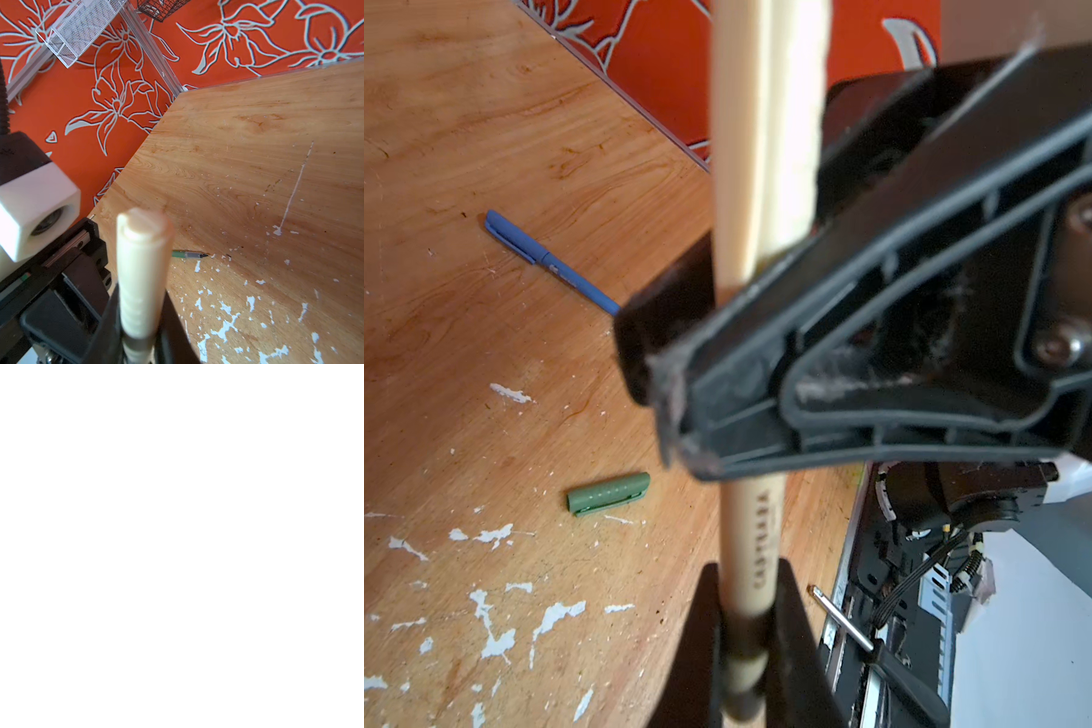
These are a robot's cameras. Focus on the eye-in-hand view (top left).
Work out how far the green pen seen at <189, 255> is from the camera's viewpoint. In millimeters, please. About 397 millimeters from the camera.
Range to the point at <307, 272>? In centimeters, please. It's roughly 30.7 centimeters from the lens.
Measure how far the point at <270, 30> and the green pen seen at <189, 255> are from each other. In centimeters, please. Estimated: 52.7 centimeters.
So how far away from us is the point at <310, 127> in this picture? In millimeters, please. Maybe 435 millimeters.
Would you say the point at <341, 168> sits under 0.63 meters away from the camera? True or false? True
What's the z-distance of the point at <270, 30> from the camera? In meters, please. Approximately 0.535 meters.
